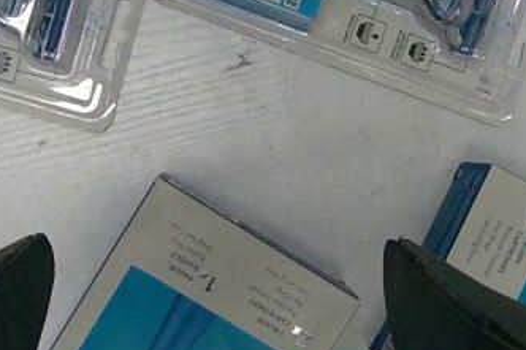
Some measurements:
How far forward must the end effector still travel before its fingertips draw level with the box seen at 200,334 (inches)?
1.7 inches

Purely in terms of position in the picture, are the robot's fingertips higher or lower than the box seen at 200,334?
higher

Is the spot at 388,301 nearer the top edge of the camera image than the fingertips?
no

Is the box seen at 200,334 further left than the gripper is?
yes

